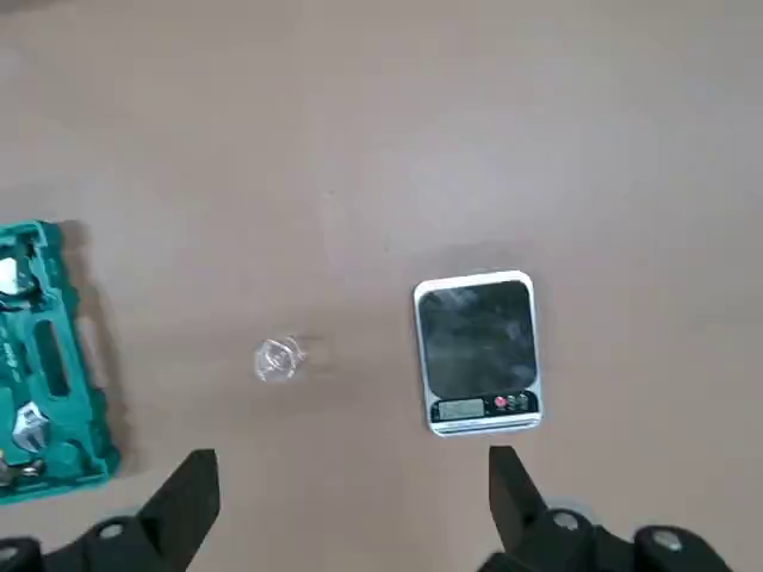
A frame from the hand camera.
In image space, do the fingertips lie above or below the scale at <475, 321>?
Below.
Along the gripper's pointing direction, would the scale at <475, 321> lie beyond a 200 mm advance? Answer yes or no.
Yes.
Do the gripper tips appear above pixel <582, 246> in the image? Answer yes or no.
No.
